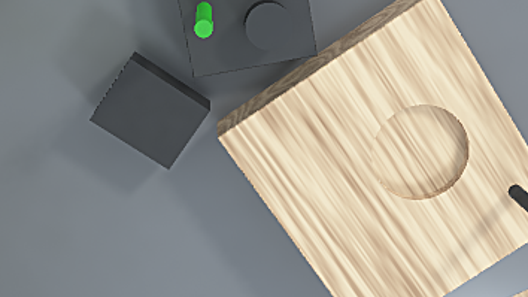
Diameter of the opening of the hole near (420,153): 5.0 cm
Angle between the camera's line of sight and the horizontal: 73 deg
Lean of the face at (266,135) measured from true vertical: 90 deg
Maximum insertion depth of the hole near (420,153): 0.7 cm
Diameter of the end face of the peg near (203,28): 0.7 cm
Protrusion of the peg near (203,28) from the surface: 6.8 cm
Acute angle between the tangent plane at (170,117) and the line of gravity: 90 deg
